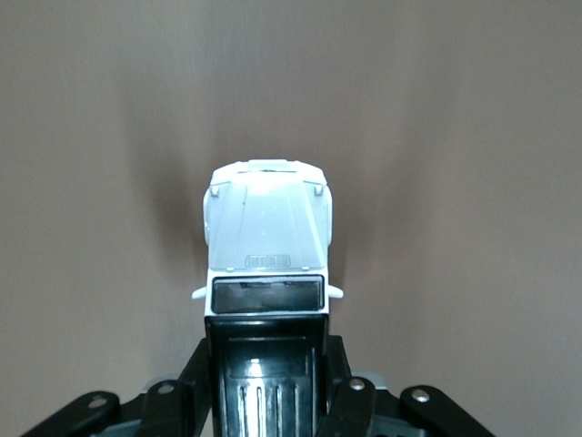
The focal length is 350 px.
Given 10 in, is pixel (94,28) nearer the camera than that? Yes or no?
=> yes
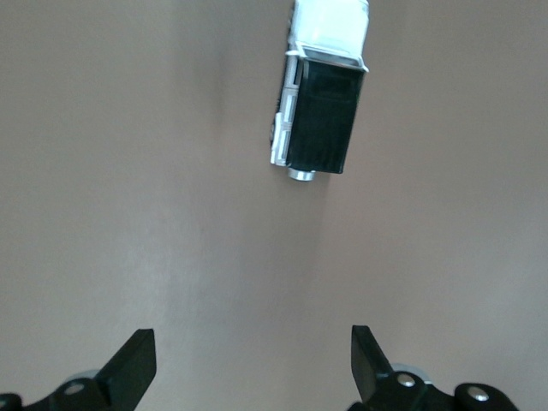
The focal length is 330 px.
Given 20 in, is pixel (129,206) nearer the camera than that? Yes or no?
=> yes
